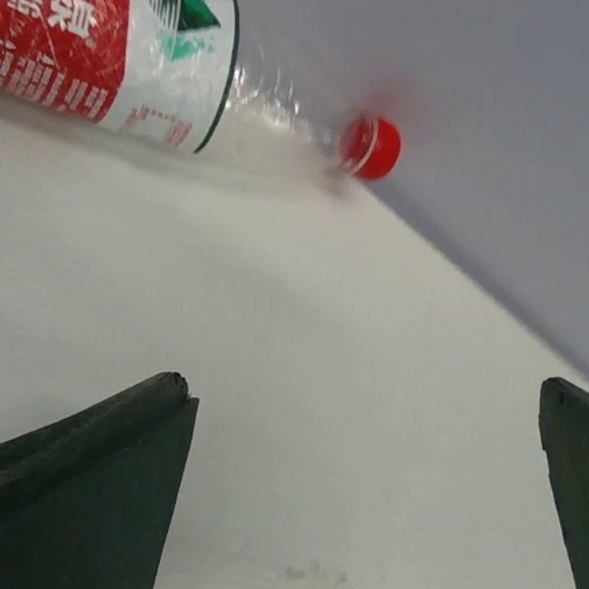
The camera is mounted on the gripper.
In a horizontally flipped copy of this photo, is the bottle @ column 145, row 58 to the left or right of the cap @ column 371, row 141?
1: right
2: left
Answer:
1
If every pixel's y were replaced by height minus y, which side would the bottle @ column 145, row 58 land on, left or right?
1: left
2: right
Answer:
1
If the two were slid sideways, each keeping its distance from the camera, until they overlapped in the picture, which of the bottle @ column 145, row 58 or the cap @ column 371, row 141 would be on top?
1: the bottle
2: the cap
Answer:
1
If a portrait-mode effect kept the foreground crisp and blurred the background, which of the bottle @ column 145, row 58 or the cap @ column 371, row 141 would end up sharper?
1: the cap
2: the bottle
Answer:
2
